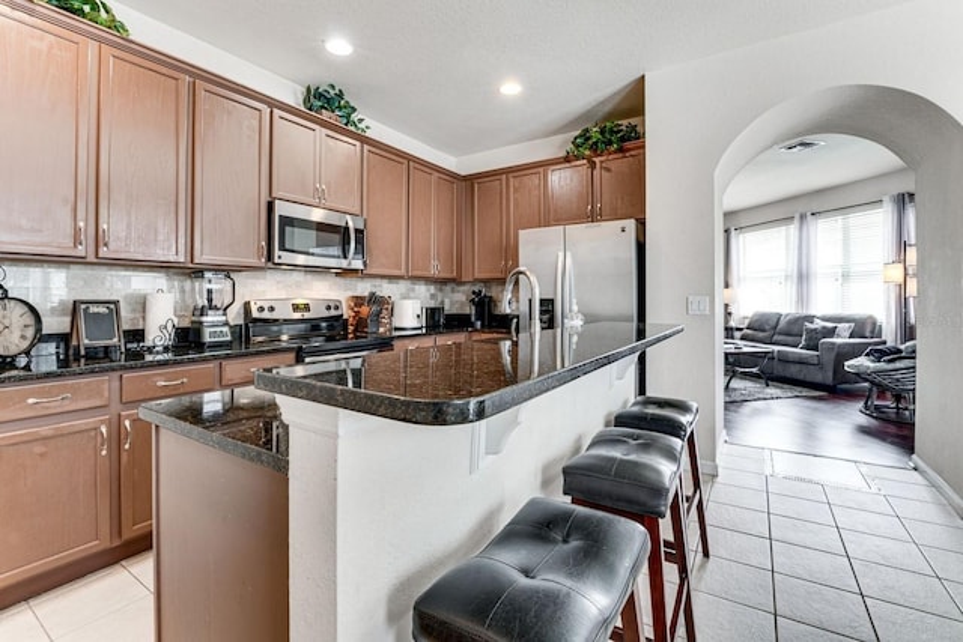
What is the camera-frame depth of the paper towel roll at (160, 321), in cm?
248.4
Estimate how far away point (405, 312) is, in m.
3.998
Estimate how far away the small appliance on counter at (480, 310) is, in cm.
460.2
